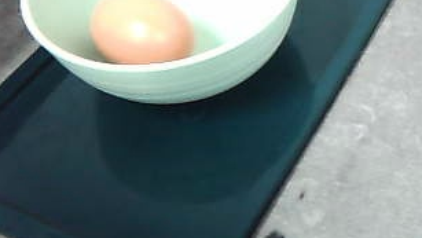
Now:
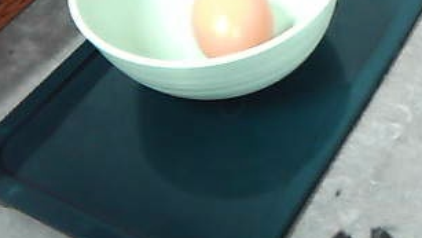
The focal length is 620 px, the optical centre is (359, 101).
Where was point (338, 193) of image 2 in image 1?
[302, 195]
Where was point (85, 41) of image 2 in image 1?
[40, 47]
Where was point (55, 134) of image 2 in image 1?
[10, 142]
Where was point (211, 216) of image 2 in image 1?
[172, 222]
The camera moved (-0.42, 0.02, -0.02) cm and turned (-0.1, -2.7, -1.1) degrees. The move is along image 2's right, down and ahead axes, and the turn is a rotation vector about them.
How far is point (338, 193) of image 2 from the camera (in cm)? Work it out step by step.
Match in image 1: (302, 195)
Lens distortion: small
Corrected for the turn = (302, 195) rotated by (0.1, 2.7, 1.1) degrees = (330, 193)
Shift in x = 330 - 338 = -8 px, too small to triangulate
Depth by eye ≈ 29.9 cm
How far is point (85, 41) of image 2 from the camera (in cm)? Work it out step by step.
Match in image 1: (40, 47)
Lens distortion: small
Corrected for the turn = (40, 47) rotated by (0.1, 2.7, 1.1) degrees = (77, 41)
Shift in x = 77 - 85 = -8 px, too small to triangulate
Depth by eye ≈ 35.9 cm
